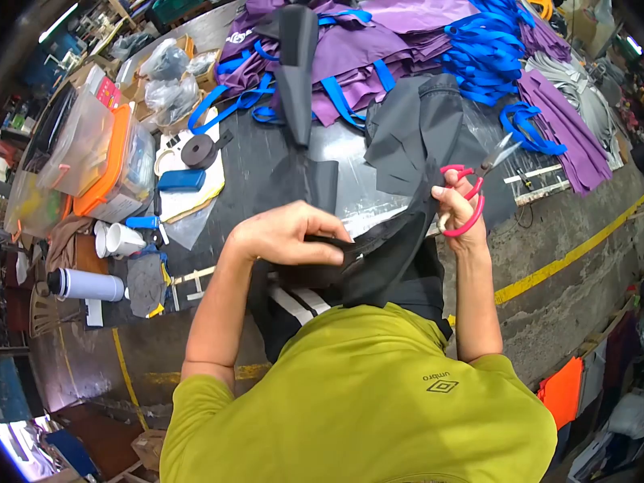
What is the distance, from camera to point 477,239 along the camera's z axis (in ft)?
1.04

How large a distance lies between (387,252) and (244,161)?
43.4cm

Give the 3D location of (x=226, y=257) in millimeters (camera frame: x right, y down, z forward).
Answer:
(-125, 21, 307)

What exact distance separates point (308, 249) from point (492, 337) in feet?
1.17

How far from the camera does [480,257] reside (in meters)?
0.33

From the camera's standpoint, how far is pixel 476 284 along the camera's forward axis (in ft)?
1.13

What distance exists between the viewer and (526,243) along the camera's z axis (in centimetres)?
118.9

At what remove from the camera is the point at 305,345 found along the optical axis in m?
0.34

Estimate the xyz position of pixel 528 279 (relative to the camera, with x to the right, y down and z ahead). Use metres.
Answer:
(1.292, 0.229, 1.132)

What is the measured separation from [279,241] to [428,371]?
0.24m

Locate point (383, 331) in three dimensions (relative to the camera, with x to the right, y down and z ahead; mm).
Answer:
(92, 135, 345)

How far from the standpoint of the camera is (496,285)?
1196 mm

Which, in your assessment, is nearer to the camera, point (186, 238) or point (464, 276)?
point (464, 276)

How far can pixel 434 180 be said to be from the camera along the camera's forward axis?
32.4 centimetres

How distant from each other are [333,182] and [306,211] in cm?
25.0

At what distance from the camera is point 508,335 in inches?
42.96

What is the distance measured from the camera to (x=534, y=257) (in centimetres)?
116.8

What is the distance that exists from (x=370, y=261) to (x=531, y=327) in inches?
58.34

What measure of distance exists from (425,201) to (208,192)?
1.668 feet

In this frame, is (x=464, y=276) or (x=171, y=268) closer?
(x=464, y=276)
